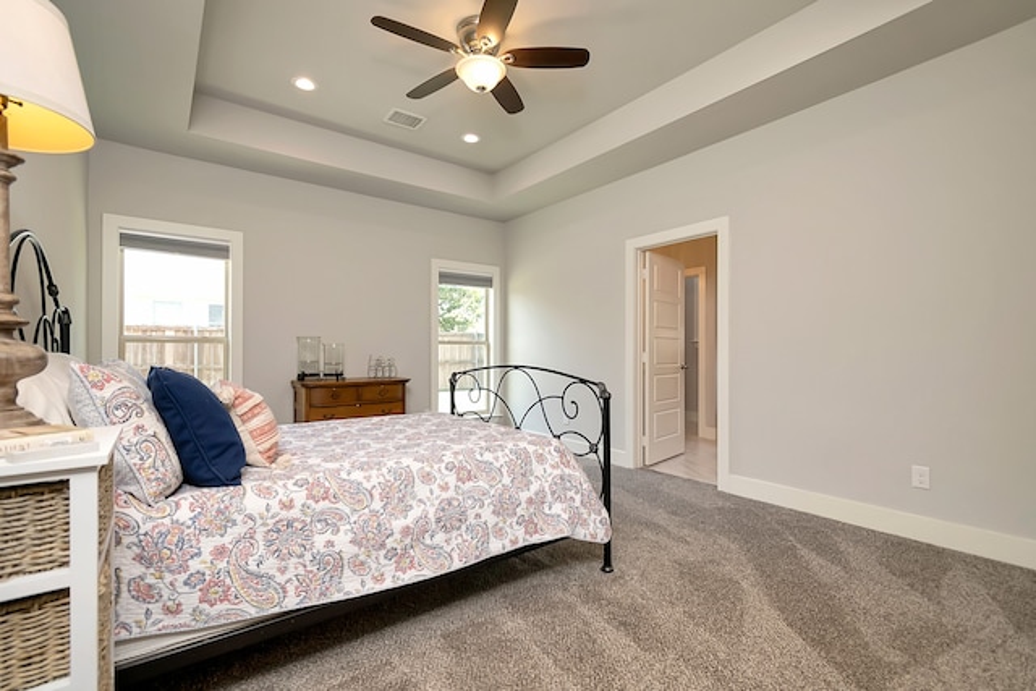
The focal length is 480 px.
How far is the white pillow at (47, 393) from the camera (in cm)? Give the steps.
Edge pixels: (50, 352), (50, 424)
True size ≈ 20.4 cm
Size in pixels = 424 - 352 = 72 px
Distance from the camera = focal length * true size / size in pixels = 480 * 20.4 / 72 = 136.0 cm
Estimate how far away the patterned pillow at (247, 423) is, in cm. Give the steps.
Edge pixels: (227, 380), (269, 467)
True size ≈ 37.2 cm
Size in pixels = sqrt((269 - 227)^2 + (467 - 380)^2) = 97 px
Distance from the camera = focal length * true size / size in pixels = 480 * 37.2 / 97 = 184.1 cm
